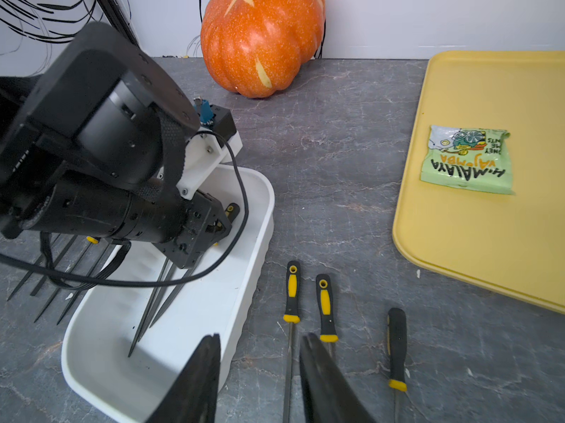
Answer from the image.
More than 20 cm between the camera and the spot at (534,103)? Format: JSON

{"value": true}

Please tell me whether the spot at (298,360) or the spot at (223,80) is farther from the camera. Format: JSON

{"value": "spot at (223,80)"}

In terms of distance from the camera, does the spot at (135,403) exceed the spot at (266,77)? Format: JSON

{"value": false}

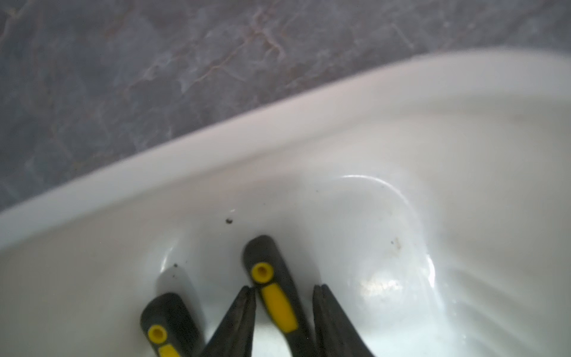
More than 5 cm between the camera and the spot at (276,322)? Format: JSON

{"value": true}

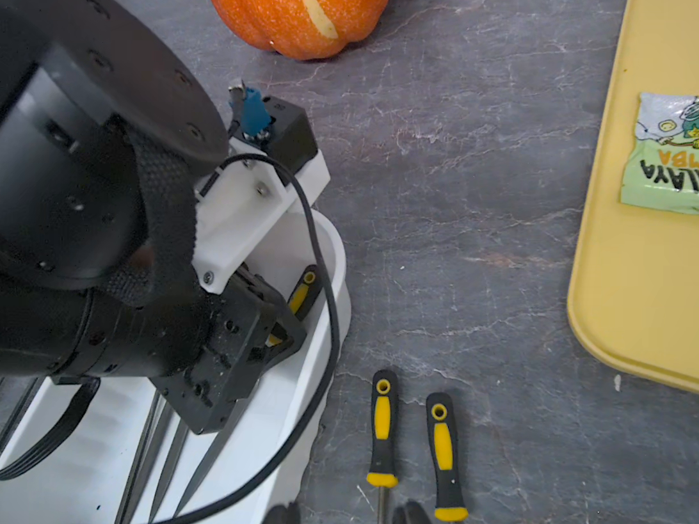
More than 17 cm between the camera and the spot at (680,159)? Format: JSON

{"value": true}

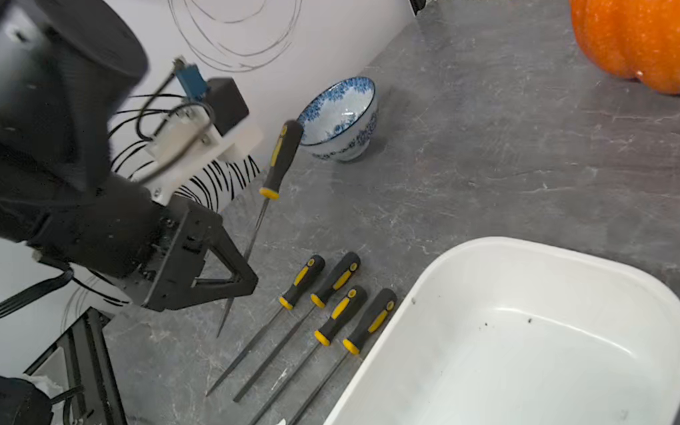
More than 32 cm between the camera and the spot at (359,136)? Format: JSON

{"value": true}

